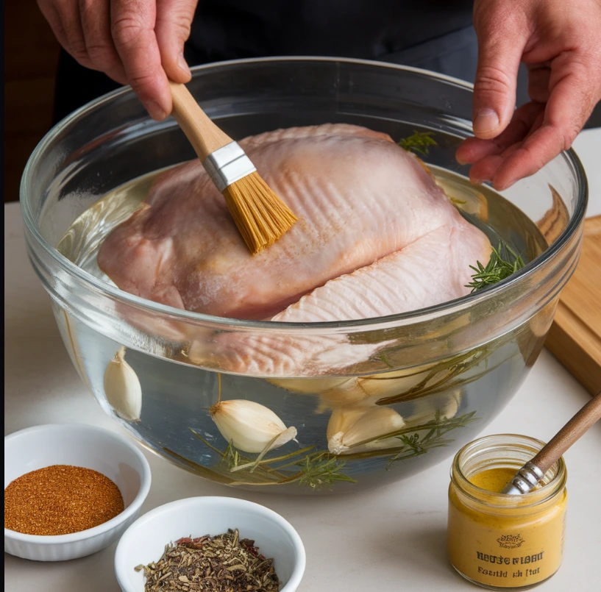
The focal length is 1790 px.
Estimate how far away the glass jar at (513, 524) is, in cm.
103.1
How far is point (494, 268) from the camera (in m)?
1.099
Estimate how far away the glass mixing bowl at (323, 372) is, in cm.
104.4
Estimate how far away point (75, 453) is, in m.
1.113
